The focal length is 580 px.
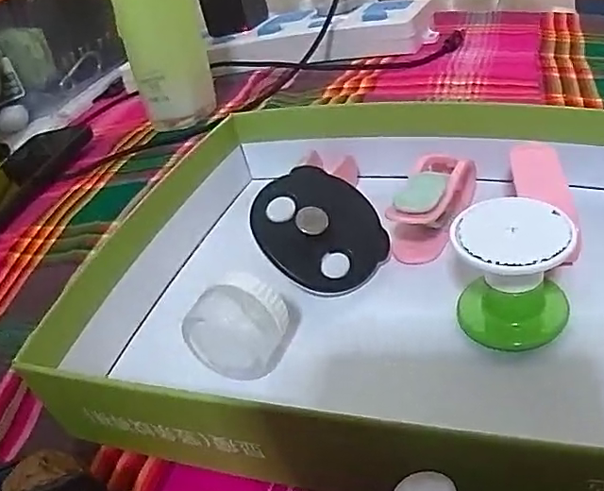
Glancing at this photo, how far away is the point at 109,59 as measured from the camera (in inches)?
23.46

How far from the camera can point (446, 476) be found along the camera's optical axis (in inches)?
4.19

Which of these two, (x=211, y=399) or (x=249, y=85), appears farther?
(x=249, y=85)

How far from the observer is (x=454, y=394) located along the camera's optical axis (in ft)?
0.481

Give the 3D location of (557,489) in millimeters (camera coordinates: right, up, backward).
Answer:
(48, -46, -96)

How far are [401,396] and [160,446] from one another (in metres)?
0.067

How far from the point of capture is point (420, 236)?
0.202 m

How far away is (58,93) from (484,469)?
22.69 inches

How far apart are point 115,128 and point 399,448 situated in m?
0.375

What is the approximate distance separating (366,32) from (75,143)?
208 millimetres

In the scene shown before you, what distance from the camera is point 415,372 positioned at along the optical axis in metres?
0.156

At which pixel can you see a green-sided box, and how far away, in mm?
[343,448], 112 mm

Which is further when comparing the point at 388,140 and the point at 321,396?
the point at 388,140

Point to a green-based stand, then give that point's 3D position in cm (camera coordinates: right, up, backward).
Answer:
[510, 301], at (5.6, -1.4, -15.1)

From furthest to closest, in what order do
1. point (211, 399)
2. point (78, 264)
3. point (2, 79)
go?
1. point (2, 79)
2. point (78, 264)
3. point (211, 399)

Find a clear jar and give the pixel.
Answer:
[239, 330]

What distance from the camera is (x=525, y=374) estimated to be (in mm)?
145

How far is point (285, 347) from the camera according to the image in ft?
0.581

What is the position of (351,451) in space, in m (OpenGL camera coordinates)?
(0.009, -0.042, -0.113)

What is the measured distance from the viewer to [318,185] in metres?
0.199
